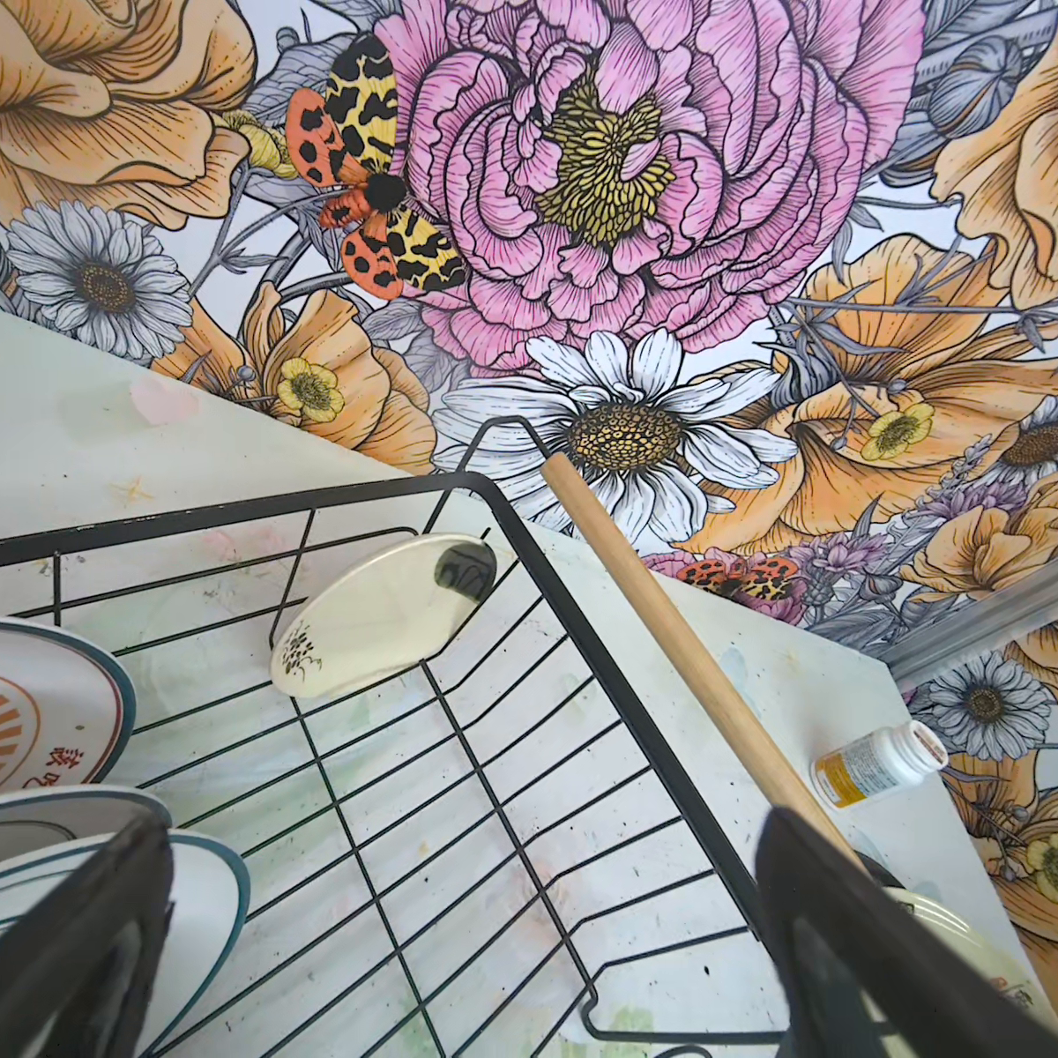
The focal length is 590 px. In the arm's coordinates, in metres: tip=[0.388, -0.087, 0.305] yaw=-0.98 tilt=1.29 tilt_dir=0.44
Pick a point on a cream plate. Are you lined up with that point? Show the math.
Cream plate: at (392, 611)
Where the gripper would land if lowered vertically: (182, 1049)
Gap right in the picture ~ 0.054 m
Gap up in the picture ~ 0.193 m
Picture right, in the arm's axes = (cos(yaw), sin(yaw)) = (cos(-0.98), sin(-0.98)) = (0.557, -0.830)
Picture up, in the arm's axes = (-sin(yaw), cos(yaw)) = (0.830, 0.557)
Move = gap right * picture right + gap up * picture up = 0.054 * (0.557, -0.830) + 0.193 * (0.830, 0.557) = (0.190, 0.063) m
New position = tip + move = (0.388, -0.087) + (0.190, 0.063) = (0.578, -0.024) m
Distance to move = sqrt(0.190**2 + 0.063**2) = 0.200 m
Lined up (within 0.02 m)? 0.200 >= 0.02, so no
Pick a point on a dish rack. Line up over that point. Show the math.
Dish rack: at (503, 883)
Where the gripper would land if lowered vertically: (182, 1049)
Gap right in the picture ~ 0.174 m
Gap up in the picture ~ 0.082 m
Picture right, in the arm's axes = (cos(yaw), sin(yaw)) = (cos(-0.98), sin(-0.98)) = (0.557, -0.830)
Picture up, in the arm's axes = (-sin(yaw), cos(yaw)) = (0.830, 0.557)
Move = gap right * picture right + gap up * picture up = 0.174 * (0.557, -0.830) + 0.082 * (0.830, 0.557) = (0.165, -0.099) m
New position = tip + move = (0.388, -0.087) + (0.165, -0.099) = (0.553, -0.186) m
Distance to move = sqrt(0.165**2 + (-0.099)**2) = 0.192 m
Already lined up (within 0.02 m)? 0.192 >= 0.02, so no
